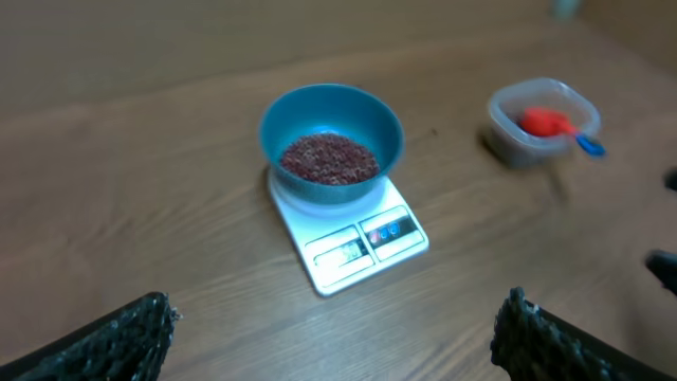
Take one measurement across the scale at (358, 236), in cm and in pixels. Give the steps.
Physical size ≈ 15.2 cm
Opposite edges: (291, 237), (395, 188)
Apparent size = √((395 − 291)² + (237 − 188)²) = 115 px
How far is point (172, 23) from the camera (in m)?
0.519
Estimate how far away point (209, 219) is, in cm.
43.6
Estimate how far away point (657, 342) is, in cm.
40.0
